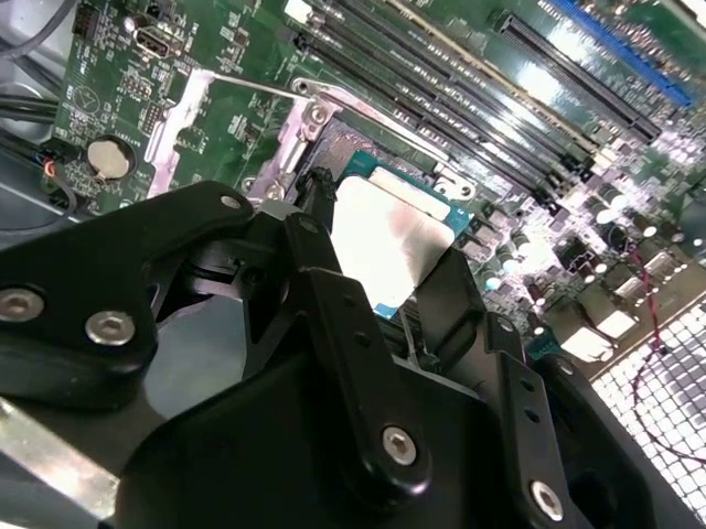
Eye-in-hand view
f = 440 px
(1) How far does the spot at <388, 413> lie from the point of view of this shot (meters)?
Solution: Somewhere near 0.068 m.
(2) Tell me if the spot at <437, 71> is beyond 0.1 m from the camera.
Solution: Yes.
(3) Depth reading at the spot at <104, 65> (meters)?
Solution: It's about 0.196 m away.
